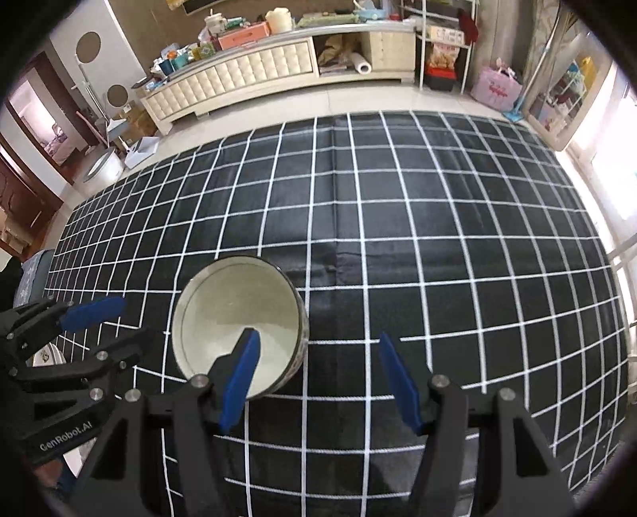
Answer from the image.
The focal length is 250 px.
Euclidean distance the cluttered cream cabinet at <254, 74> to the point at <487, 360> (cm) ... 152.5
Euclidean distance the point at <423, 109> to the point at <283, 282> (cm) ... 125.0
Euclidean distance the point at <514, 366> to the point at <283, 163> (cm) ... 33.3
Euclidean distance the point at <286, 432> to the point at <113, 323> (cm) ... 25.8
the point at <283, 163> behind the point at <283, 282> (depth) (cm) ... 12.0
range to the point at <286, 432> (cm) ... 16.3
